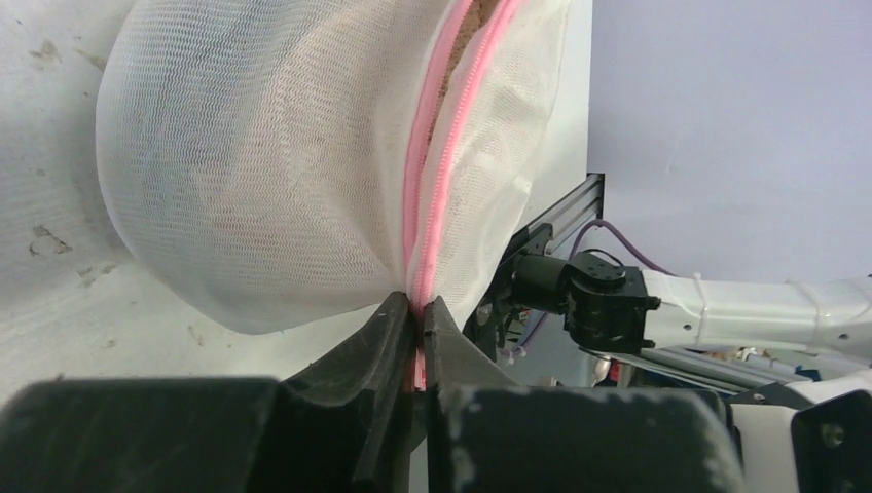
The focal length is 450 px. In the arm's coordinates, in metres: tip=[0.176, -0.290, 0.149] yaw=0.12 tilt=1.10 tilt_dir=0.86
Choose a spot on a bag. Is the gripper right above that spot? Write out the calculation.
Bag: pixel (316, 166)
Where the gripper would land: (203, 246)
Error right in the image ≈ -0.017 m, ignoring height (the point only appears right of the landing spot because of the viewpoint)
Error up in the image ≈ 0.044 m
Image right, in the arm's axes = (cos(yaw), sin(yaw)) = (cos(0.12), sin(0.12)) = (0.993, 0.120)
Image up, in the arm's axes = (-sin(yaw), cos(yaw)) = (-0.120, 0.993)
Move = error right · image right + error up · image up = -0.017 · (0.993, 0.120) + 0.044 · (-0.120, 0.993) = (-0.022, 0.042) m
New position = tip + move = (0.176, -0.290) + (-0.022, 0.042) = (0.154, -0.248) m
Distance to move = √((-0.022)² + 0.042²) = 0.047 m
Lined up (within 0.02 m)? 0.047 ≥ 0.02, so no
